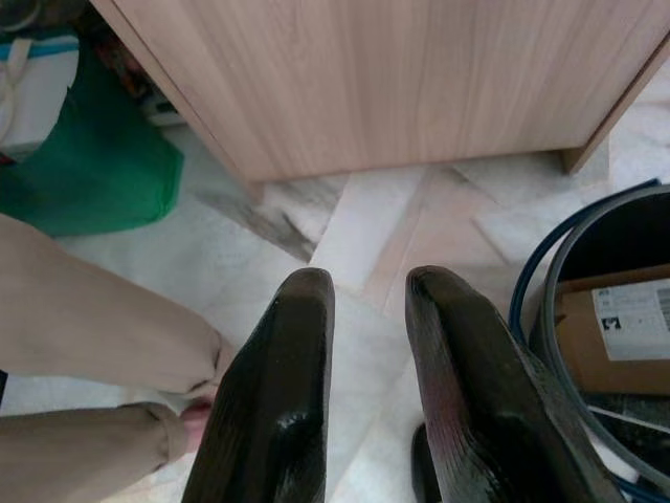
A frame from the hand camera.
How far away from the viewer does the spot at pixel (158, 440) sit? Use m. Return JSON. Answer: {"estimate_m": 0.528}
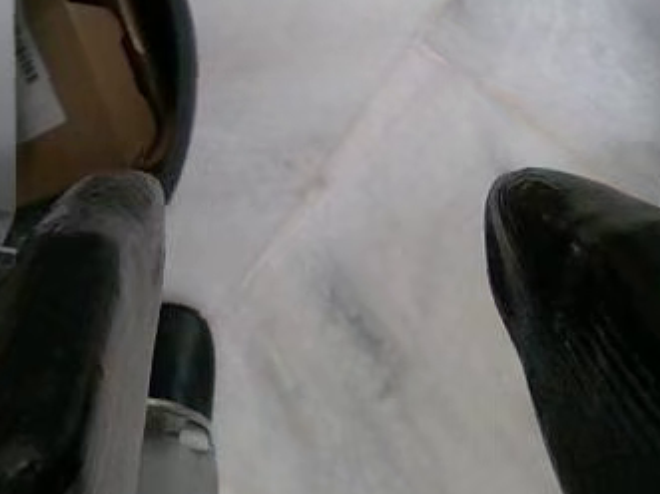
How far away from the viewer does the spot at pixel (359, 331) sit? Use m. Return JSON. Answer: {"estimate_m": 0.660}
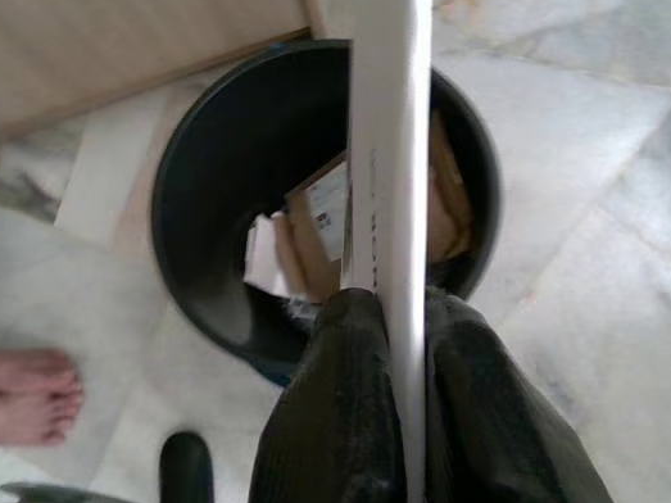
How far away from the viewer does the thin white sheet at pixel (391, 157) sit? Use m. Return JSON. Answer: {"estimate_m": 0.081}
